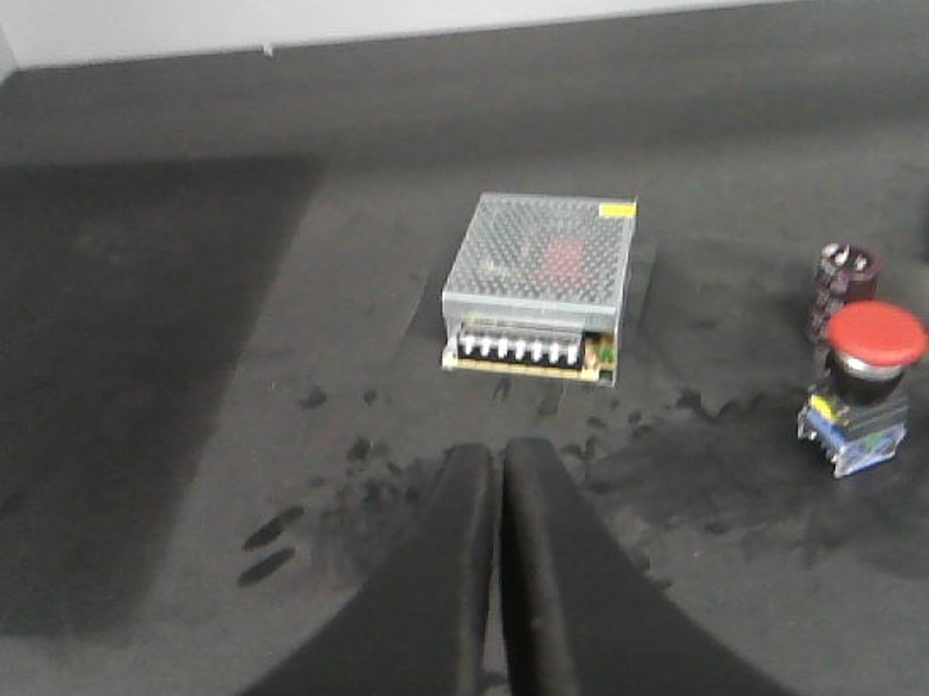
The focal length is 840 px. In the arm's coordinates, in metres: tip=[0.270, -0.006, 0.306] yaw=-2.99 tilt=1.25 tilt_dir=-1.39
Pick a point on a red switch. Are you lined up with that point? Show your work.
Red switch: pixel (861, 385)
Going straight down, the gripper lands: below the image
Gap right in the image ≈ 0.150 m
Gap up in the image ≈ 0.177 m
Image right, in the arm's axes = (cos(yaw), sin(yaw)) = (cos(-2.99), sin(-2.99)) = (-0.989, -0.151)
Image up, in the arm's axes = (-sin(yaw), cos(yaw)) = (0.151, -0.989)
Move = gap right × image right + gap up × image up = 0.150 × (-0.989, -0.151) + 0.177 × (0.151, -0.989) = (-0.122, -0.198) m
New position = tip + move = (0.270, -0.006) + (-0.122, -0.198) = (0.148, -0.204) m
Length of the move = √((-0.122)² + (-0.198)²) = 0.233 m
Lined up (within 0.02 m)? 0.233 ≥ 0.02, so no
